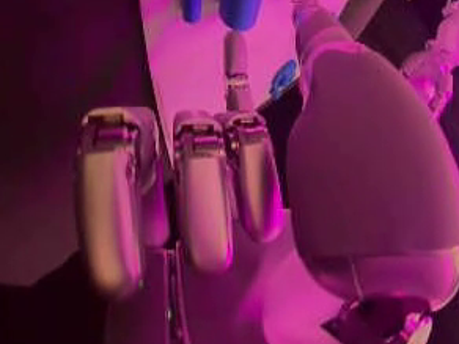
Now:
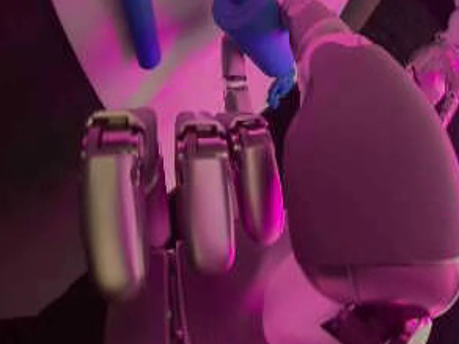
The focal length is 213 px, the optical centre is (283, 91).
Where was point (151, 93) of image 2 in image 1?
[182, 54]
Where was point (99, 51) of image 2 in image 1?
[154, 3]
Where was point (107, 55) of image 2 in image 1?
[158, 9]
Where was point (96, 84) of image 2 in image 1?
[144, 32]
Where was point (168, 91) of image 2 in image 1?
[195, 56]
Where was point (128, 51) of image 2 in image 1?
[174, 9]
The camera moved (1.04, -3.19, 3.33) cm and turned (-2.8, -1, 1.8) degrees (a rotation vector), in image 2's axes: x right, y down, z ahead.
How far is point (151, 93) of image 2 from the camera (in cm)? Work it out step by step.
Same point in image 1: (182, 54)
Lens distortion: too large to triangulate
Estimated depth ≈ 13.3 cm
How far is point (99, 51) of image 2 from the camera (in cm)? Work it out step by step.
Same point in image 1: (154, 3)
Lens distortion: too large to triangulate
Estimated depth ≈ 8.2 cm
